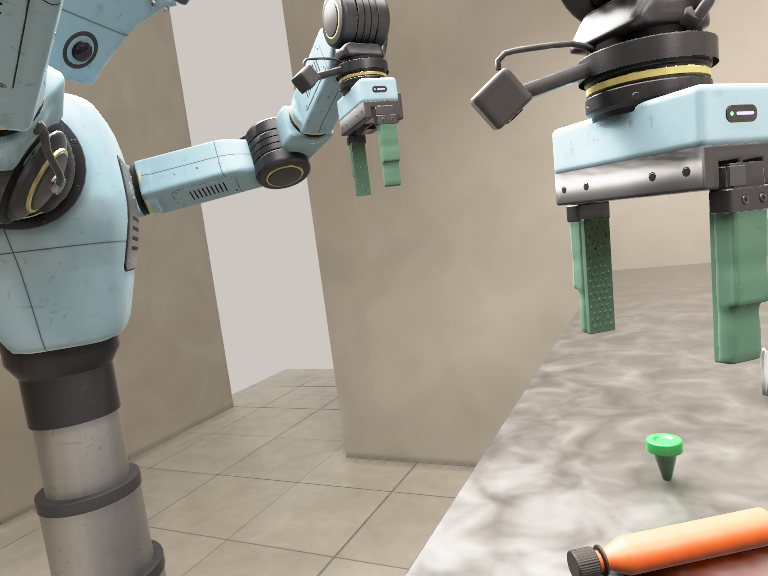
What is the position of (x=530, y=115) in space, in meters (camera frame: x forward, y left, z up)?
(2.285, -0.595, 0.701)

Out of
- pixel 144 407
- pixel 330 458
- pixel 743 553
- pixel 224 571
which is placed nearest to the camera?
pixel 743 553

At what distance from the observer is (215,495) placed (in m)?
2.680

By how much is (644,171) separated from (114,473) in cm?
69.2

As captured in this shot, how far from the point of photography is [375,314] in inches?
107.39

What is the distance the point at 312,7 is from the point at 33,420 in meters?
2.451

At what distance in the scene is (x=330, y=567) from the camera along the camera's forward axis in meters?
1.976

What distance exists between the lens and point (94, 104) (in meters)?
3.277

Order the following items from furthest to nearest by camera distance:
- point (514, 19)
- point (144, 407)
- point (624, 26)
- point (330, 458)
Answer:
point (144, 407) → point (330, 458) → point (514, 19) → point (624, 26)

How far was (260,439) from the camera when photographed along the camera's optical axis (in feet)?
11.062

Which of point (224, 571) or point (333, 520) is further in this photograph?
point (333, 520)

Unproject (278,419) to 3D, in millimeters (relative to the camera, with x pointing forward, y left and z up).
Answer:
(3709, 696, -867)

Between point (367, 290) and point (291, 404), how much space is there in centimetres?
163.0

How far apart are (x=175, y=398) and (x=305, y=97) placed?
3242 millimetres

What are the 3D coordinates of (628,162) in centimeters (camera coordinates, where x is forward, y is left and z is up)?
(29.9, -13.0, 6.7)

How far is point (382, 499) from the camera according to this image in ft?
7.953

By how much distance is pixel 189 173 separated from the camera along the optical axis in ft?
2.973

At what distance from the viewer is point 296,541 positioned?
7.139ft

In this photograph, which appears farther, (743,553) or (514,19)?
(514,19)

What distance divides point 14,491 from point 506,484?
3.056 metres

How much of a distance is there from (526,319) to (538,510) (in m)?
2.046

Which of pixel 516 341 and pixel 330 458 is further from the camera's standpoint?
pixel 330 458

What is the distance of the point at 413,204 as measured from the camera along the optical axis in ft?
8.396
